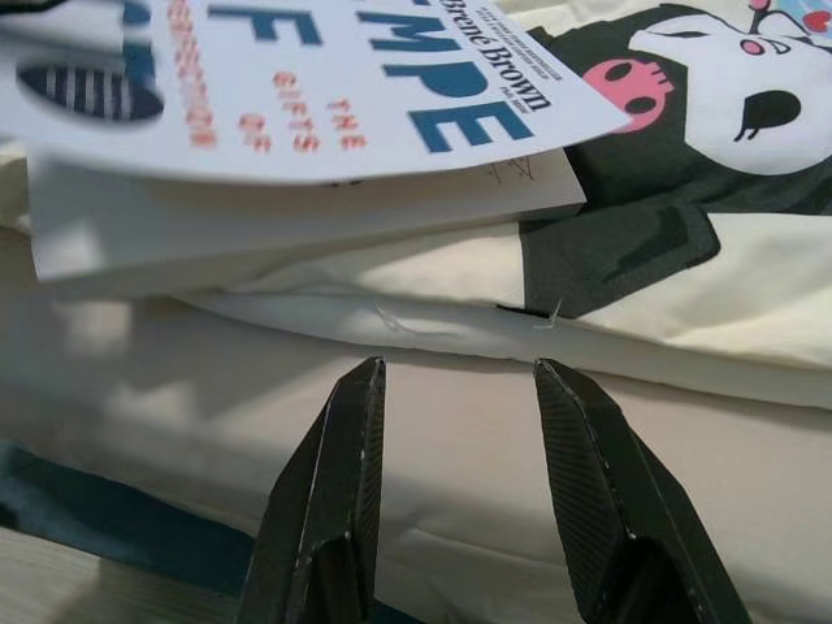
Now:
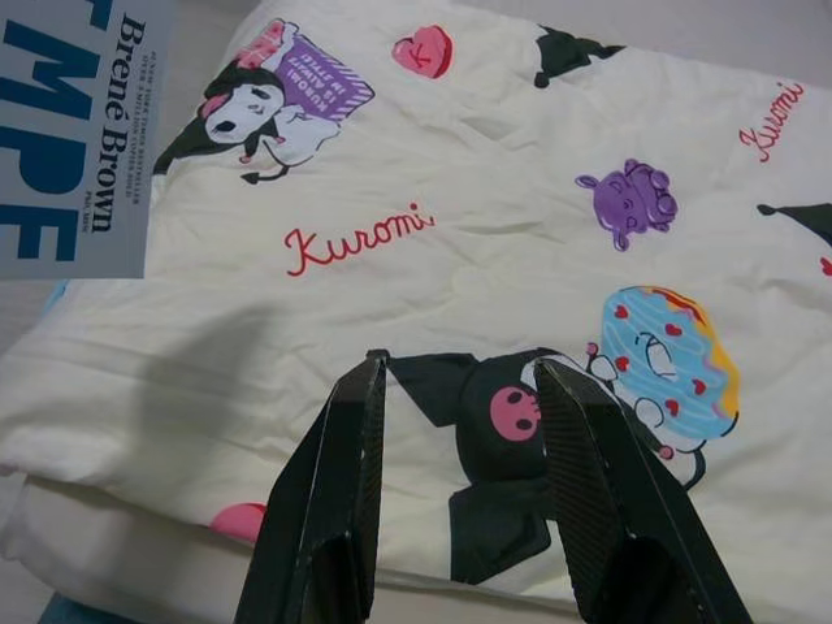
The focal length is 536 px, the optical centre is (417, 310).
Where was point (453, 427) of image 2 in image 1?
hidden
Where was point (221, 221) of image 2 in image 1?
out of view
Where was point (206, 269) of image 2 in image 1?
out of view
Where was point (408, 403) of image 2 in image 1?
hidden
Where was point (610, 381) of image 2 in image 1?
[799, 36]
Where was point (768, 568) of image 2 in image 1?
out of view
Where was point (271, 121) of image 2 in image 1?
out of view
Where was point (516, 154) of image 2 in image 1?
out of view
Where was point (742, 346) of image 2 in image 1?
out of view
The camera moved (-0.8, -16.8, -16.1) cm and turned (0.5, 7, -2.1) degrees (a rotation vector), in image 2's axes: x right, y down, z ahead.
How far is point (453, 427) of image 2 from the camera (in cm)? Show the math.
Match in image 1: hidden, so can't triangulate
Estimated depth ≈ 38.6 cm
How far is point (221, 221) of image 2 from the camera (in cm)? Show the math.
Match in image 1: out of view, so can't triangulate
Estimated depth ≈ 45.6 cm
